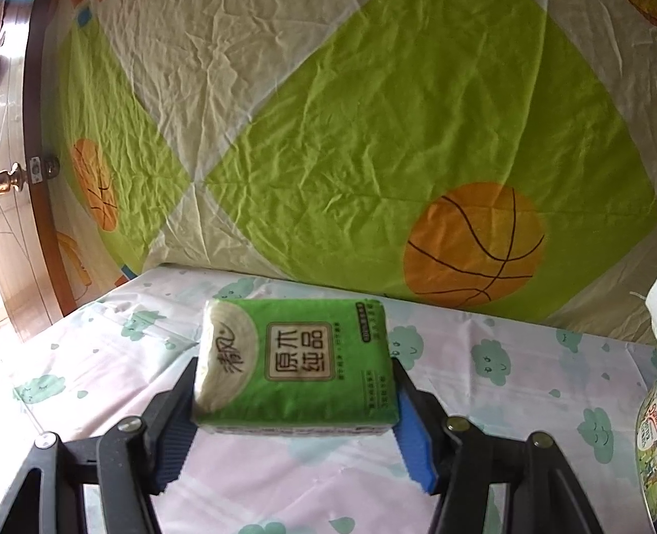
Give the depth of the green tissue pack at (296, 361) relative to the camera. Approx. 9.8 centimetres.
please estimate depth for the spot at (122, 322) Approx. 29.8 centimetres.
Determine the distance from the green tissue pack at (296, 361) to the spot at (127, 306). Approx. 33.9 centimetres.
